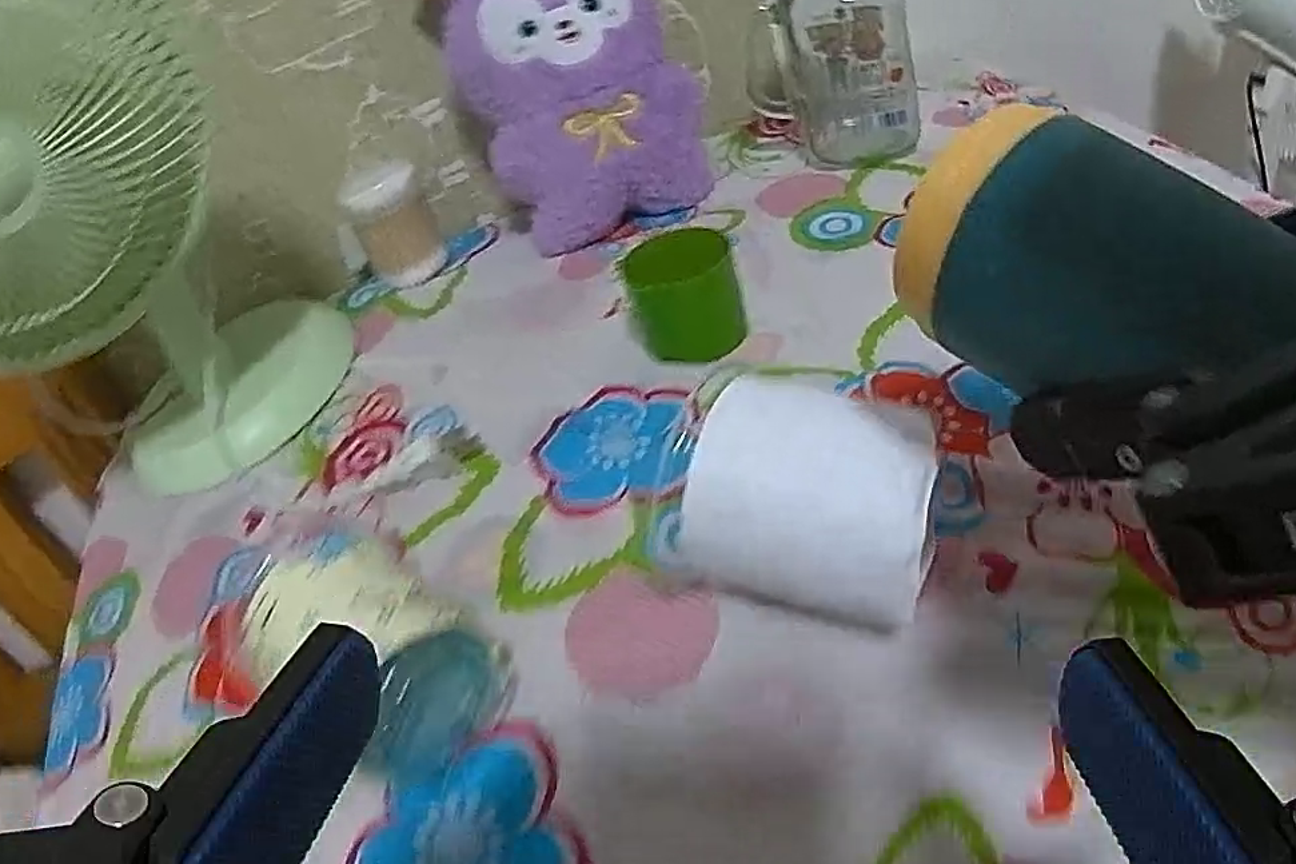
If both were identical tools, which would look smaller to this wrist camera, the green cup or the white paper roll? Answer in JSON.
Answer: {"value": "the green cup"}
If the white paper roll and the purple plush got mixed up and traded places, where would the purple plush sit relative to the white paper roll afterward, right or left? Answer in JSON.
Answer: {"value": "right"}
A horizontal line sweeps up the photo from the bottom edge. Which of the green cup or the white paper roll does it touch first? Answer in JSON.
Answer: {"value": "the white paper roll"}
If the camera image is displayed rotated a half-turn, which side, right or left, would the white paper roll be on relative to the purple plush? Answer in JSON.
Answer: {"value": "left"}
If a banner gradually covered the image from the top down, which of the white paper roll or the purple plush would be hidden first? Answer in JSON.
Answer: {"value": "the purple plush"}
